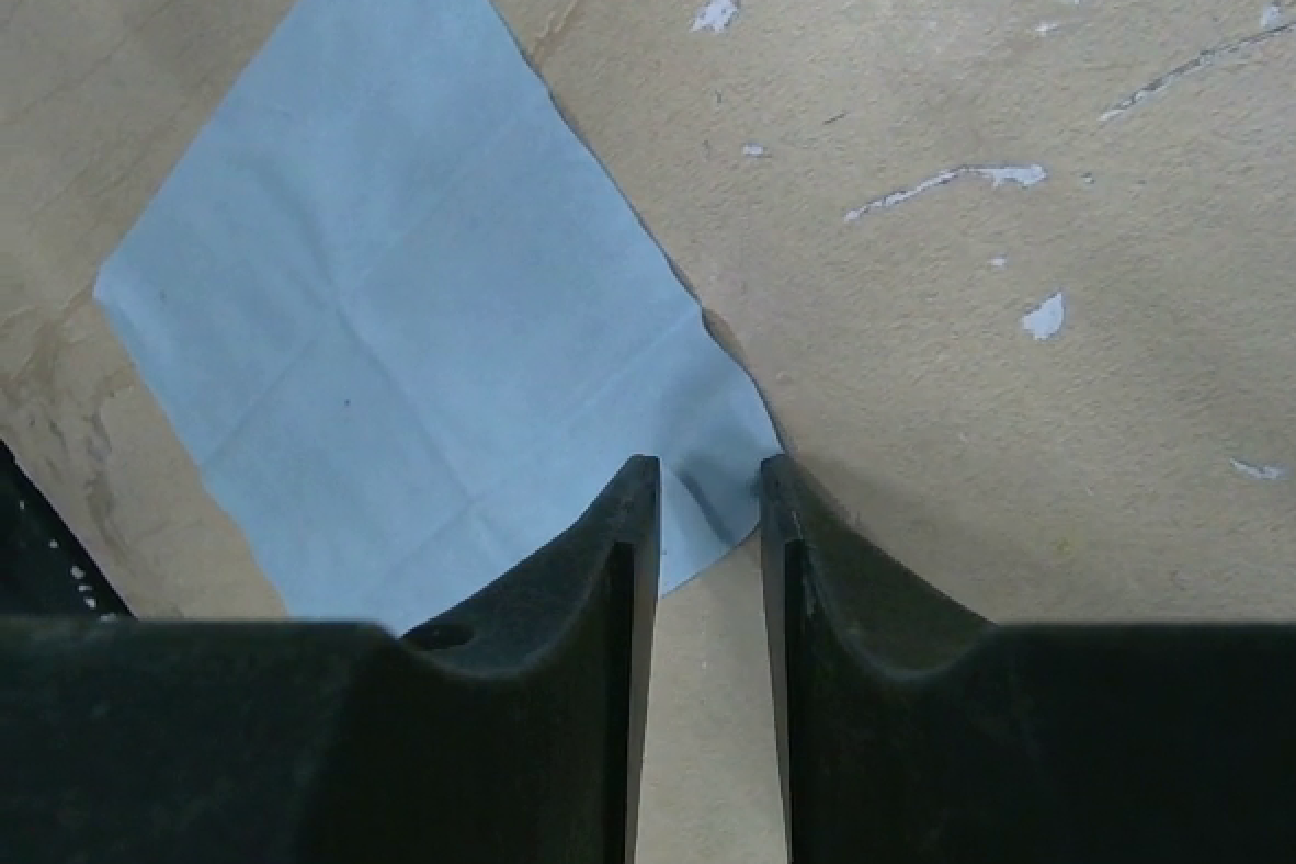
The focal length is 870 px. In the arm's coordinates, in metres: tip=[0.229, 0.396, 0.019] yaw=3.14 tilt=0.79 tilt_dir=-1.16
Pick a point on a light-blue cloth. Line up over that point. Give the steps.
Light-blue cloth: at (402, 316)
Going straight down, the gripper lands at: (724, 463)
Offset right in the image ≈ -0.071 m
Offset up in the image ≈ 0.024 m
Image right, in the arm's axes = (cos(yaw), sin(yaw)) = (cos(3.14), sin(3.14)) = (-1.000, 0.002)
Image up, in the arm's axes = (-sin(yaw), cos(yaw)) = (-0.002, -1.000)
Move = offset right × image right + offset up × image up = -0.071 × (-1.000, 0.002) + 0.024 × (-0.002, -1.000) = (0.071, -0.024) m
Goal = tip + move = (0.229, 0.396) + (0.071, -0.024) = (0.300, 0.372) m
Distance to move = √(0.071² + (-0.024)²) = 0.075 m
Lined up before the move (within 0.02 m)? 0.075 ≥ 0.02, so no
